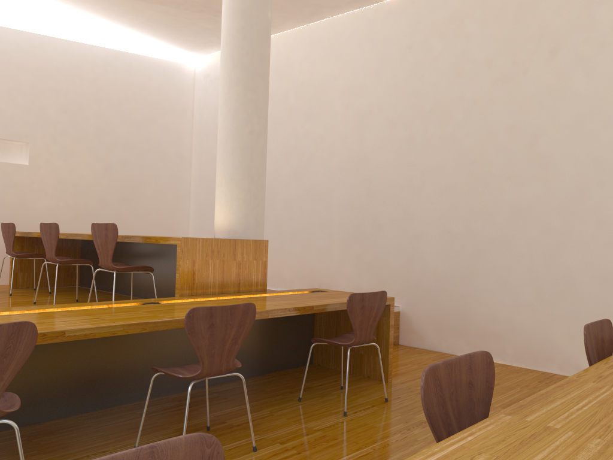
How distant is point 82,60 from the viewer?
6602 millimetres

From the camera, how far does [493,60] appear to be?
467cm

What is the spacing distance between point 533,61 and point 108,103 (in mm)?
5074

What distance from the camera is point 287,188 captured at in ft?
20.9

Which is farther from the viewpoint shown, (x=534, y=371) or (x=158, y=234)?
(x=158, y=234)

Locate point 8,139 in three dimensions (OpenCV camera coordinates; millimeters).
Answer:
(-3375, -1021, 6016)

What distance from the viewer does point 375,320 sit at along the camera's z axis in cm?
325

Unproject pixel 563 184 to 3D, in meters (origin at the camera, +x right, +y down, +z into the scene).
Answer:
(2.04, -0.36, 4.23)

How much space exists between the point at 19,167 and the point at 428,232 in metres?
4.63

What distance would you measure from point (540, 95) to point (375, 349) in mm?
2495

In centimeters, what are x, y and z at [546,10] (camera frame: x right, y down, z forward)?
(198, -180, 437)

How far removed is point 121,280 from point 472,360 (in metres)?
4.61

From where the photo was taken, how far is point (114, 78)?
6.91 meters

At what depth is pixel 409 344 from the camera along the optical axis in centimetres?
514

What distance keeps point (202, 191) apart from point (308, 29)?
8.89 ft

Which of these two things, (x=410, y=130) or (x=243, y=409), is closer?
(x=243, y=409)

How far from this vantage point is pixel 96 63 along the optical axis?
265 inches

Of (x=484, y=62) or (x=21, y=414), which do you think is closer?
(x=21, y=414)

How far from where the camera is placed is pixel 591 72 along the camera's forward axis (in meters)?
4.12

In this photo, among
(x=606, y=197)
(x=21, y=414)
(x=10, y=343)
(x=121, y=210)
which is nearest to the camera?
(x=10, y=343)

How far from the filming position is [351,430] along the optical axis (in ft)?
9.17

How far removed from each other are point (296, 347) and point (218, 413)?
121cm

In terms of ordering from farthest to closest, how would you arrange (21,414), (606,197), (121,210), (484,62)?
(121,210), (484,62), (606,197), (21,414)
